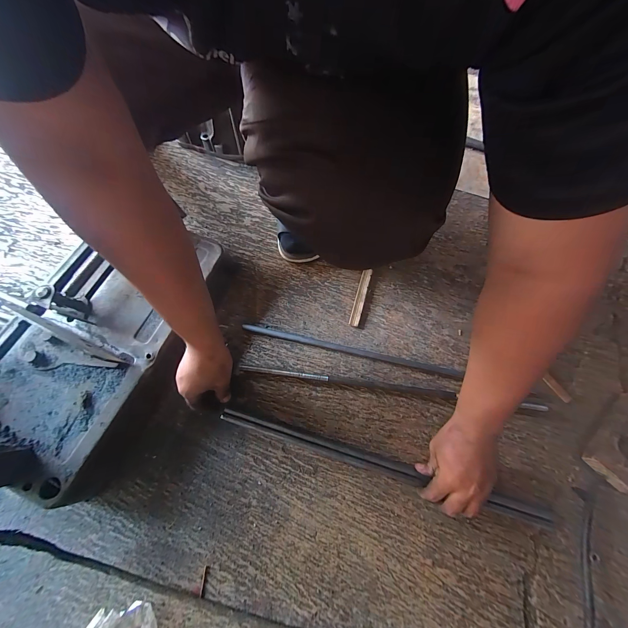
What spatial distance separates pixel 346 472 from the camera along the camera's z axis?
1.340 ft

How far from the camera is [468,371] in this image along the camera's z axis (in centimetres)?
33.6

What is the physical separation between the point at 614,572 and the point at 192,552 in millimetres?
580

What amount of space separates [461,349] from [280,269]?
0.373 m

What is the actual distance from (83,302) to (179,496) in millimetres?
345

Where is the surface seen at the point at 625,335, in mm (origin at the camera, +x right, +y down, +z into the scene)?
(562, 38, 477)

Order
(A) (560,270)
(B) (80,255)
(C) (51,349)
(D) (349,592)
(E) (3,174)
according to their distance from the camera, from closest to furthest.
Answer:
(A) (560,270) → (D) (349,592) → (C) (51,349) → (B) (80,255) → (E) (3,174)

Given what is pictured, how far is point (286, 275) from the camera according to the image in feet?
1.758

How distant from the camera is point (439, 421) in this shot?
1.425 feet

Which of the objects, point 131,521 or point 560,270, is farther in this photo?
point 131,521

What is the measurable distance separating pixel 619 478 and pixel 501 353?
0.296 meters

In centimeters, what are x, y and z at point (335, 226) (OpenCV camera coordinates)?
(2.0, -7.9, 23.6)

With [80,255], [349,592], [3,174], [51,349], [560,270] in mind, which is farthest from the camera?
[3,174]

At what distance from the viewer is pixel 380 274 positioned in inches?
21.06

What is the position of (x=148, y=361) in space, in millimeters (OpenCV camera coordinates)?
(-256, 74, 409)

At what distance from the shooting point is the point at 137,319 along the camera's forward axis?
1.418ft

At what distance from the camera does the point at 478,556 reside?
0.369 m

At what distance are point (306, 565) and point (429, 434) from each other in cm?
25.9

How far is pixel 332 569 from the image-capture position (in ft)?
1.213

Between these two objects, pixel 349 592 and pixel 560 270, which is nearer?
pixel 560 270

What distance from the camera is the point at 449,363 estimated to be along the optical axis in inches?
18.34

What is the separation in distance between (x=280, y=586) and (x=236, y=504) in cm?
11.9

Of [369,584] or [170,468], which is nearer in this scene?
[369,584]
